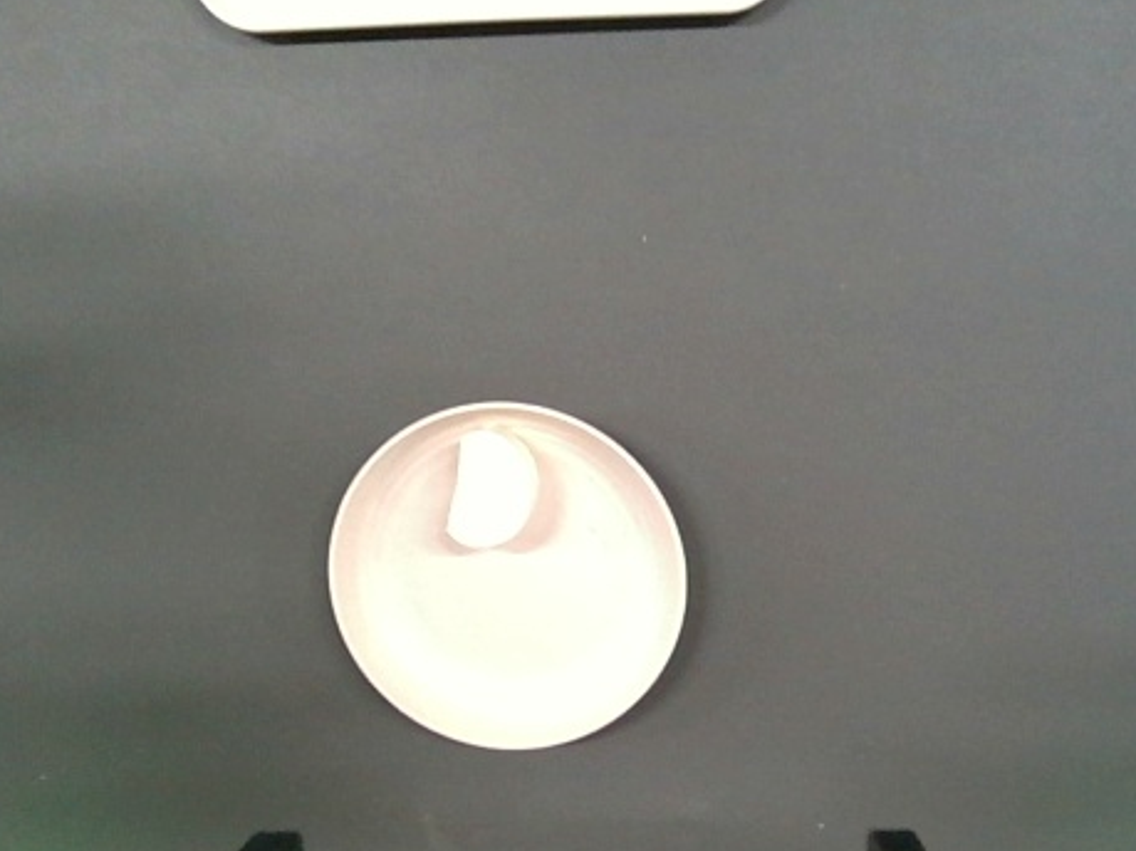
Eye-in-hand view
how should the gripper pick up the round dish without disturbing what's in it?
grip the rim and keep it level

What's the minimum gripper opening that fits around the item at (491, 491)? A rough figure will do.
Approx. 0.04 metres.

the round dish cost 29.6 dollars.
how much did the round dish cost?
the round dish cost 29.6 dollars.

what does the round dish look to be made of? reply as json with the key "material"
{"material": "plastic or ceramic"}

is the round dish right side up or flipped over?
right side up

